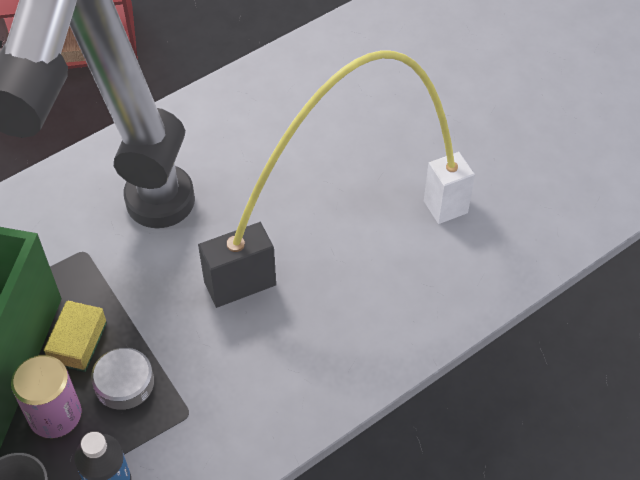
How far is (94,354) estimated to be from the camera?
156.3 cm

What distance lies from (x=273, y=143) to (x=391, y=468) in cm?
81.0

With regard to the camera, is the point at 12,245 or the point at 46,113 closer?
the point at 46,113

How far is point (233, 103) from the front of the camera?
1852 millimetres

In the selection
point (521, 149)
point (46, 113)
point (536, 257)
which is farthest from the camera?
point (521, 149)

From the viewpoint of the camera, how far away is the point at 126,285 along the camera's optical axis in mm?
1635

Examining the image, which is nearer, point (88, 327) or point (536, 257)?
point (88, 327)

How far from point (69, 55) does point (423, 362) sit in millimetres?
1709

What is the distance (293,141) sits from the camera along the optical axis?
5.911 ft

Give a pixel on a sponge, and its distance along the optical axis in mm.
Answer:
(76, 335), 1535 mm

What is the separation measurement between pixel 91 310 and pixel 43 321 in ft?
0.235

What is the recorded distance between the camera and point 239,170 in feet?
5.792

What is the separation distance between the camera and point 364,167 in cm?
176.9

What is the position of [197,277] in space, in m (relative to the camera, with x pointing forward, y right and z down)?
(1.643, -0.188, 0.058)

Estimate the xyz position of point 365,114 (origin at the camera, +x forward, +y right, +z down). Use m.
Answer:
(1.837, 0.078, -0.215)

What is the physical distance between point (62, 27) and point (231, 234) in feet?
1.316

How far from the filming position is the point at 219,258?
1536mm

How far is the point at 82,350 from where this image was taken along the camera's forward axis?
152.1 centimetres
